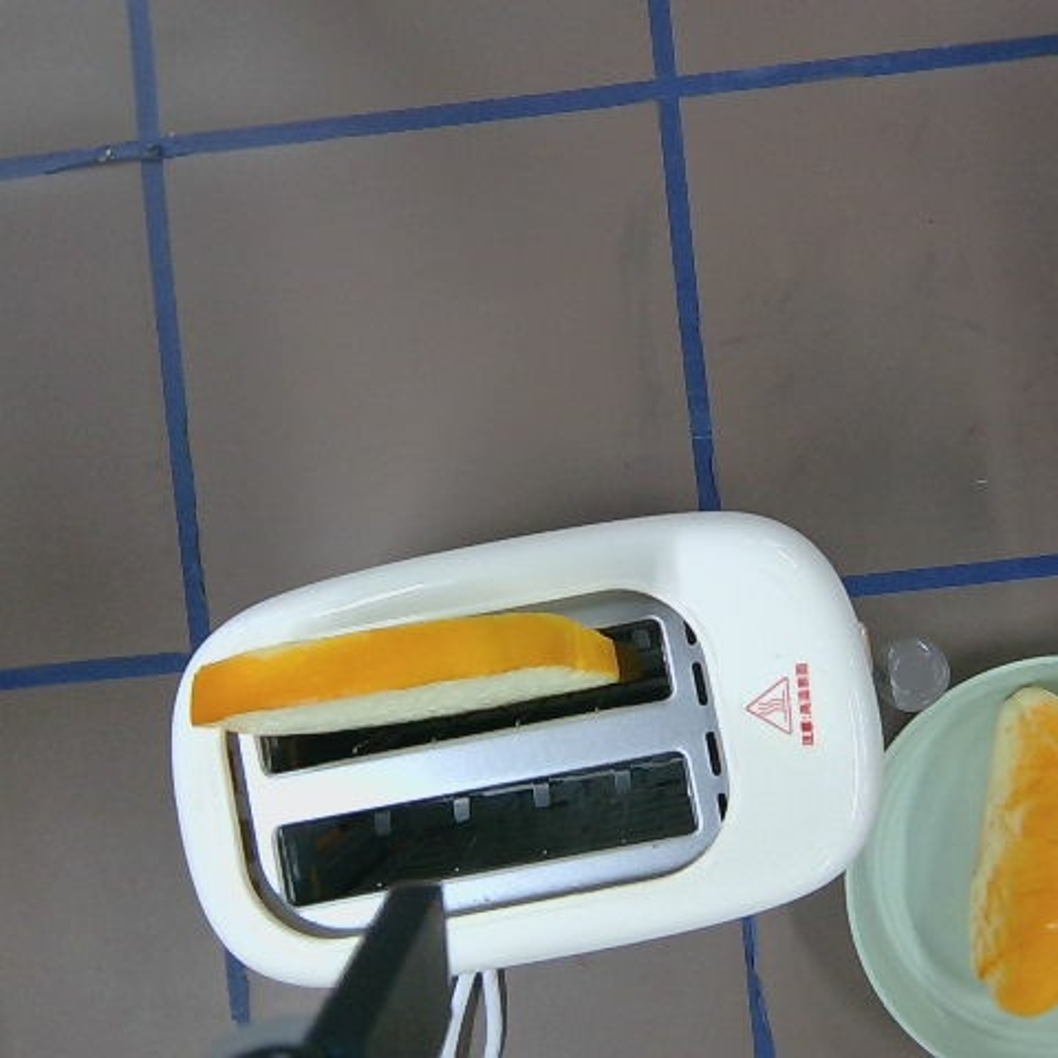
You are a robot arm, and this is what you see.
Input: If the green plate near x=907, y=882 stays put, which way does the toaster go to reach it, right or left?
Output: right
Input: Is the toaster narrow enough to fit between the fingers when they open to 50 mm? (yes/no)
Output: No
